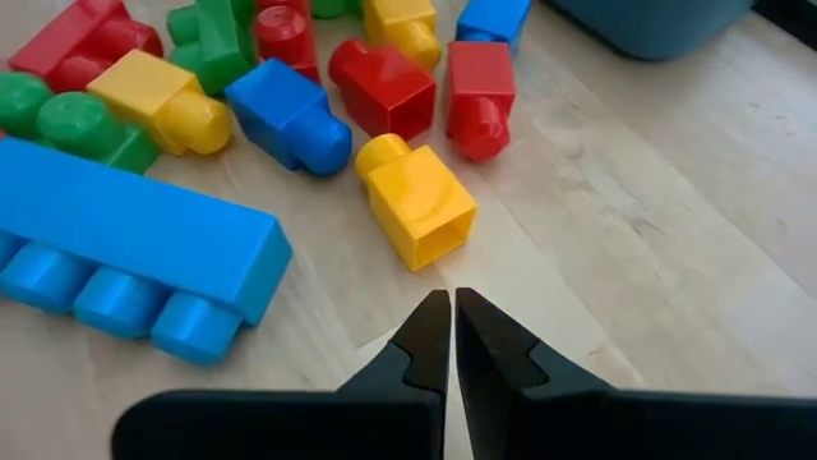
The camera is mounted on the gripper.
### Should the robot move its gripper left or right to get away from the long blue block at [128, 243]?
right

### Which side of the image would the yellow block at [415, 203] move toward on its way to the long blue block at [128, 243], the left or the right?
left

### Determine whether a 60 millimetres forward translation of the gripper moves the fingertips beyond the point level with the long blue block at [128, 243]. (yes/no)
yes

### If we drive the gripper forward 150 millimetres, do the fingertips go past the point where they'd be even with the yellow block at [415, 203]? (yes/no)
yes

